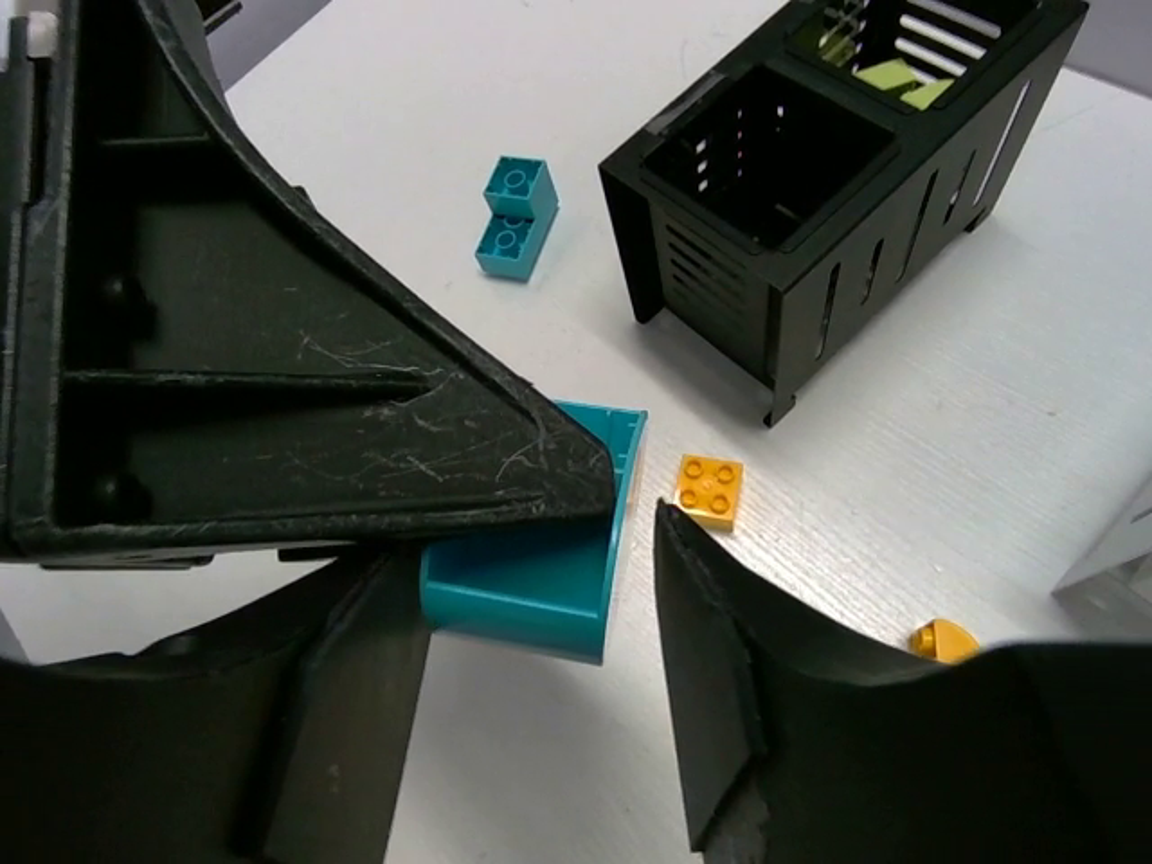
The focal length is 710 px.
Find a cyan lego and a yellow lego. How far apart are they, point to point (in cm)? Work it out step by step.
Cyan lego: pixel (522, 189), depth ≈ 44.0 cm
Yellow lego: pixel (710, 481), depth ≈ 36.0 cm
Offset across the image ≈ 20.5 cm
Depth offset = 44.0 - 36.0 = 8.0 cm
Distance = √(offset across the image² + depth offset²) = √(20.5² + 8.0²) = 22.0 cm
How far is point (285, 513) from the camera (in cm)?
10.3
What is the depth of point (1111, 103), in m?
0.420
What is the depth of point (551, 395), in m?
0.421
